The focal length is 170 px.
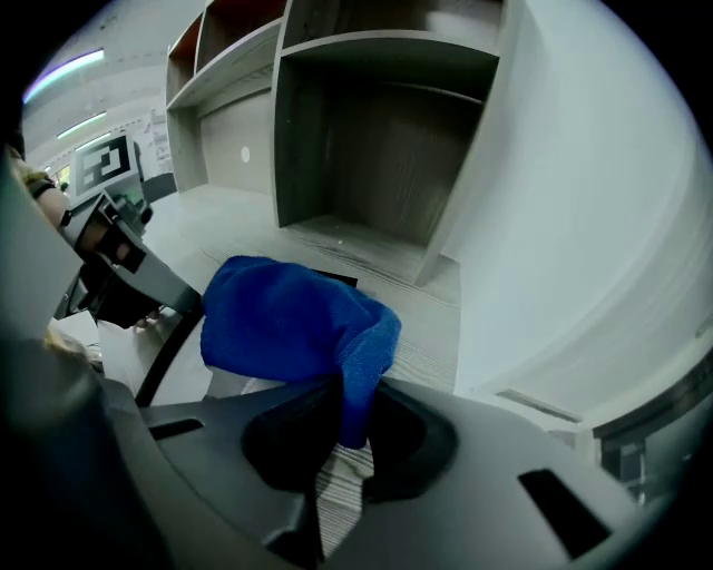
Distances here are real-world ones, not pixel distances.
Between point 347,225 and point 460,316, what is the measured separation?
25.3cm

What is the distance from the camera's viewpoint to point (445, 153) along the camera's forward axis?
0.688 feet

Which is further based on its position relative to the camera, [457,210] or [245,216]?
[245,216]

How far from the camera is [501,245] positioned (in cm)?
25.5

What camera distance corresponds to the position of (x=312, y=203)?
1.038ft

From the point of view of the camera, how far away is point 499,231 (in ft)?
0.80

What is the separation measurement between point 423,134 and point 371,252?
21.6cm

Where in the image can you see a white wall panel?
(556, 224)

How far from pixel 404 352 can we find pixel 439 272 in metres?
0.16

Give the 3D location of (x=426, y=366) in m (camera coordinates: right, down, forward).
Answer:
(0.065, 0.076, 0.142)

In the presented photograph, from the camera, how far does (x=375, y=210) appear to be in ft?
1.05

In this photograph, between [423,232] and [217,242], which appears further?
[423,232]

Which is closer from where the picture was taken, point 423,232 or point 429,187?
point 429,187

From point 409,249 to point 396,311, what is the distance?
14.7cm

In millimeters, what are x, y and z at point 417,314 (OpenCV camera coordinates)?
(70, 34, 187)

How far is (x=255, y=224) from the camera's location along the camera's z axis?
11.00 inches

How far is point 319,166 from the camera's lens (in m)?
0.28

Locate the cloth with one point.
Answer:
(286, 321)

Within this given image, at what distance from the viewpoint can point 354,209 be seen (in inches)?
13.28
